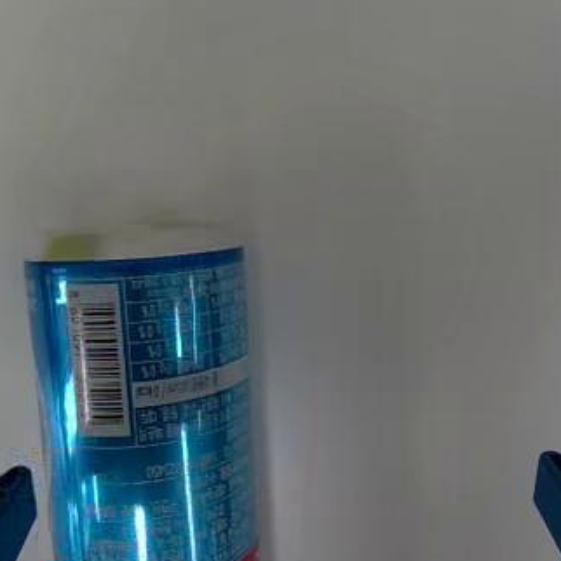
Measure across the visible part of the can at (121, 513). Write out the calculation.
Actual span ≈ 5.0 cm
Edges: (49, 519), (257, 502)
Apparent span = √((257 − 49)² + (519 − 502)²) = 209 px
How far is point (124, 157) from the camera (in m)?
0.190
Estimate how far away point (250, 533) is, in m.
0.168
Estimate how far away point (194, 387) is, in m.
0.150
